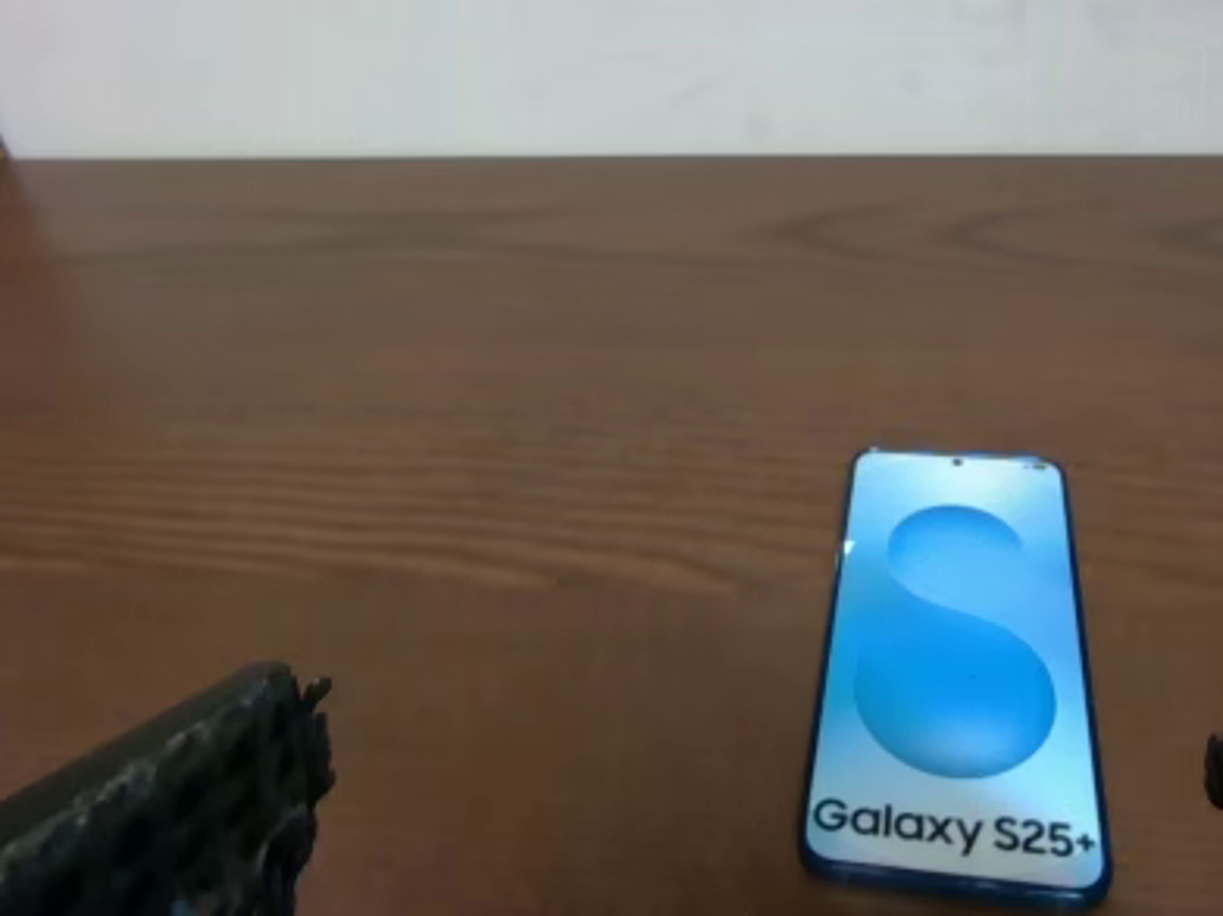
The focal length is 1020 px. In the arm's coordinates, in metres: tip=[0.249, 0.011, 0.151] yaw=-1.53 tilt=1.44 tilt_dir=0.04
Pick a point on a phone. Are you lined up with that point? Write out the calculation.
Phone: pixel (955, 670)
Spot straight below the gripper: below the picture
Offset right in the picture ≈ 0.051 m
Offset up in the picture ≈ 0.129 m
Picture right, in the arm's axes = (cos(yaw), sin(yaw)) = (cos(-1.53), sin(-1.53)) = (0.041, -0.999)
Picture up, in the arm's axes = (-sin(yaw), cos(yaw)) = (0.999, 0.041)
Move = offset right × picture right + offset up × picture up = 0.051 × (0.041, -0.999) + 0.129 × (0.999, 0.041) = (0.131, -0.046) m
Goal = tip + move = (0.249, 0.011) + (0.131, -0.046) = (0.380, -0.035) m
Distance to move = √(0.131² + (-0.046)²) = 0.139 m
Lined up (within 0.02 m)? 0.139 ≥ 0.02, so no
